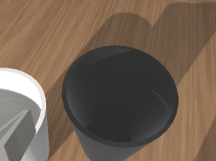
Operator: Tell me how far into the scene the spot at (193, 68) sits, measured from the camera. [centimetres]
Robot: approx. 30.7 centimetres
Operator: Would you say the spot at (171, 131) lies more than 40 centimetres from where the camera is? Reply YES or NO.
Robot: NO
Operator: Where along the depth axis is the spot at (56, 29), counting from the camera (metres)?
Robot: approx. 0.324 metres
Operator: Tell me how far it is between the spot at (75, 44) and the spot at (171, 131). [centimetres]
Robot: approx. 17.6 centimetres
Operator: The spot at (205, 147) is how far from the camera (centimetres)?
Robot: approx. 24.4 centimetres
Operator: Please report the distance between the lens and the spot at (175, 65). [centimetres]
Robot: approx. 30.7 centimetres
